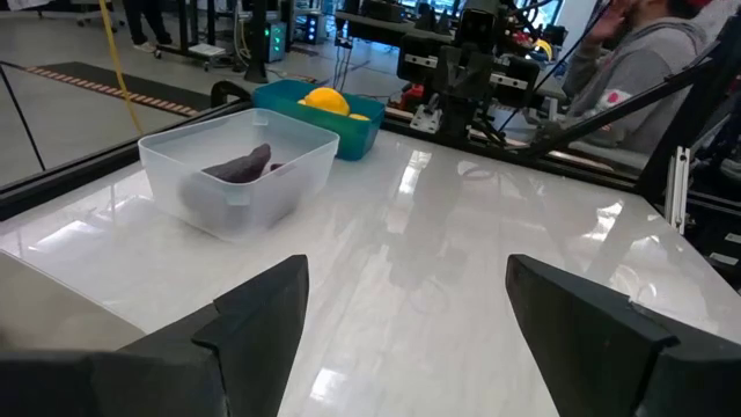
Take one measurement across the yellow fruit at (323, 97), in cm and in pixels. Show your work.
Physical size ~ 6.0 cm
Edge pixels: (309, 93), (348, 105)
Size in pixels = sqrt((348 - 309)**2 + (105 - 93)**2) = 41 px
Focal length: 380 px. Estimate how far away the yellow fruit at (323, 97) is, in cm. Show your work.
Distance from the camera = focal length * physical size / size in pixels = 380 * 6.0 / 41 = 55.6 cm
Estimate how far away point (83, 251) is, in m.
0.30
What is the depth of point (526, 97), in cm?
52.1
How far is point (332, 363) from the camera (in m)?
0.26
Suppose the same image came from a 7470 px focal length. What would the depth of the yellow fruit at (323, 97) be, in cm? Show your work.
Distance from the camera = focal length * physical size / size in pixels = 7470 * 6.0 / 41 = 1093.2 cm
